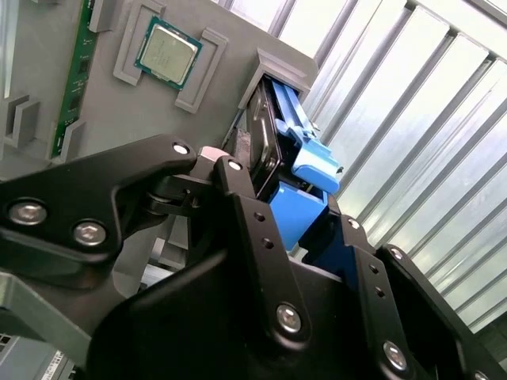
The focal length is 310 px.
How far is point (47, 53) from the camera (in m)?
0.229
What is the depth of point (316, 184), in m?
0.106
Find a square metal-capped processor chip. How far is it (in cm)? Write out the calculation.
Location: (167, 47)
Endpoints: (154, 75), (179, 31)
Size in pixels = sqrt((179 - 154)^2 + (75 - 31)^2) = 51 px
Actual size: about 3.5 cm
Depth = focal length * actual size / size in pixels = 310 * 3.5 / 51 = 21.3 cm
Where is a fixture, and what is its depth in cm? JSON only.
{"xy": [103, 119], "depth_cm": 25.5}
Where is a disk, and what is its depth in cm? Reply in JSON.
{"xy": [305, 170], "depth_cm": 10.3}
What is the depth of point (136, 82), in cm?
23.0
